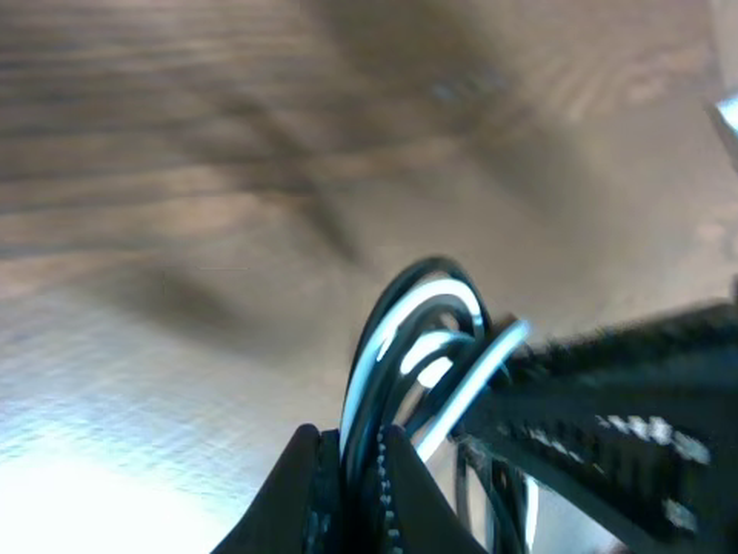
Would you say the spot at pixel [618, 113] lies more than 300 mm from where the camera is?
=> yes
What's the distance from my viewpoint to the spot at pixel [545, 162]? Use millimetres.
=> 407
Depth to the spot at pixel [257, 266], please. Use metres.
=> 0.250
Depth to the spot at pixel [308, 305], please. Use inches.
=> 10.5
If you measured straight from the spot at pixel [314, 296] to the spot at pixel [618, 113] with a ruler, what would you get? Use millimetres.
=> 383
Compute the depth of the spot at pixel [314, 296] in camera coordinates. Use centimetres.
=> 27.0
